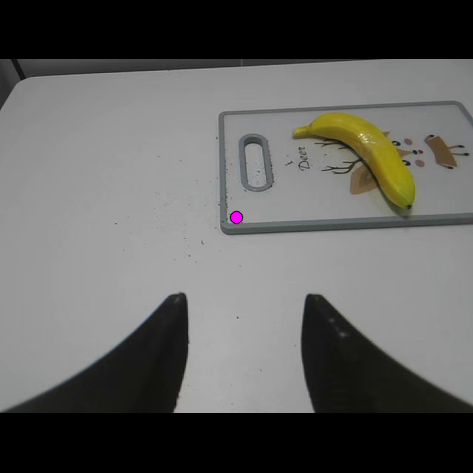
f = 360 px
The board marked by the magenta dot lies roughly 0.30m from the fingertips.
